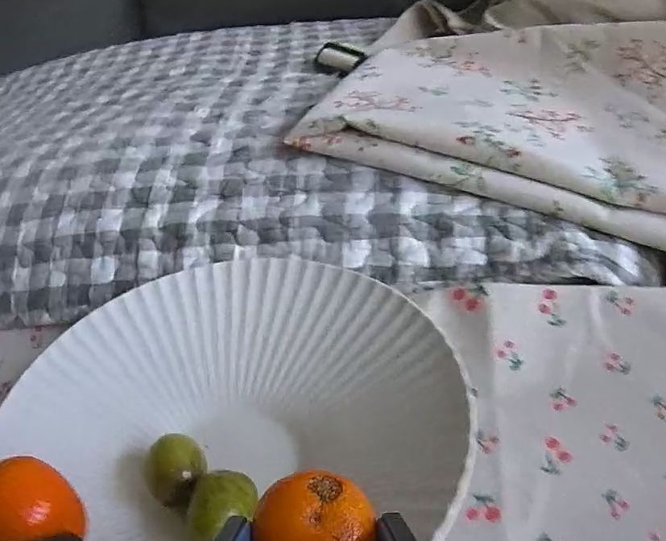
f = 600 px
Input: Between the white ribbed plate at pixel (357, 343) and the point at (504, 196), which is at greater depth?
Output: The point at (504, 196).
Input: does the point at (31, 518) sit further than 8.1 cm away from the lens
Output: Yes.
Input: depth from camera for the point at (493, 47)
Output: 45.8 cm.
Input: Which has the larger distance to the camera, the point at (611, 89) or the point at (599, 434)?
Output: The point at (611, 89).
